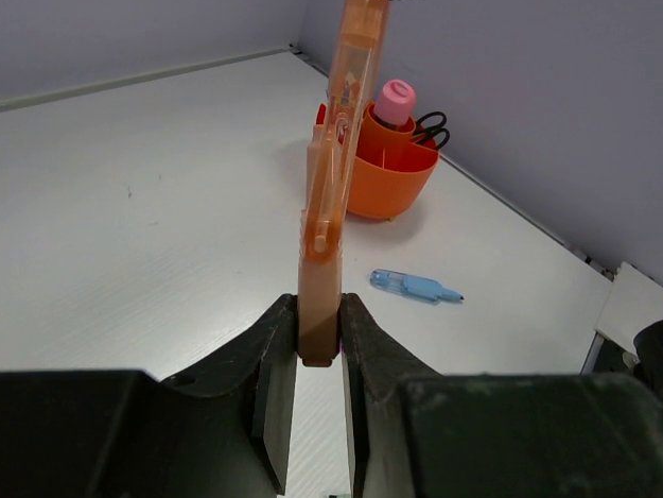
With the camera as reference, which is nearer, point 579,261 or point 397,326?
point 397,326

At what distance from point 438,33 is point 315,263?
68.0cm

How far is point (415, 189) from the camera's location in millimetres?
504

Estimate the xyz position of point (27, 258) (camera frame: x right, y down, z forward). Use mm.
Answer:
(-276, 9, 374)

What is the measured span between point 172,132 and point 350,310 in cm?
50.5

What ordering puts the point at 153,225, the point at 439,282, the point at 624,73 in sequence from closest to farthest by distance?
the point at 153,225 < the point at 439,282 < the point at 624,73

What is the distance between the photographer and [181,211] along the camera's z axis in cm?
46.2

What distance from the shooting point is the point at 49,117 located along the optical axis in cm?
49.8

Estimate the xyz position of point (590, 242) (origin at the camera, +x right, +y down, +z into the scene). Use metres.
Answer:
(0.419, -0.010, 0.662)

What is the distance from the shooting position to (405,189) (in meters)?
0.493

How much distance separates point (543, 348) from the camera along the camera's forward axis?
484 millimetres

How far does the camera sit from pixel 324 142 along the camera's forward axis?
0.119 meters

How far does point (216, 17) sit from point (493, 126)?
0.482 metres

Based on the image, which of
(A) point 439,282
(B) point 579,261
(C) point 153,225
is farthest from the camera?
(B) point 579,261

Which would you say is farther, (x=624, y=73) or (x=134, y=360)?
(x=624, y=73)

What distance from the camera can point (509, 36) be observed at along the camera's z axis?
24.09 inches

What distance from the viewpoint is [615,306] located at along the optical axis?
0.567 meters

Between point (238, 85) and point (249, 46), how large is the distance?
0.464ft

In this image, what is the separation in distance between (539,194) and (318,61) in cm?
49.7

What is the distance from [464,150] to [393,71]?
193 millimetres

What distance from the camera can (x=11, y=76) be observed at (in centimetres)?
49.9

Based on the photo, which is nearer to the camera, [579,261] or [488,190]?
[579,261]

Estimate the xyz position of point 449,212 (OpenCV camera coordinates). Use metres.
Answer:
(0.172, -0.052, 0.604)
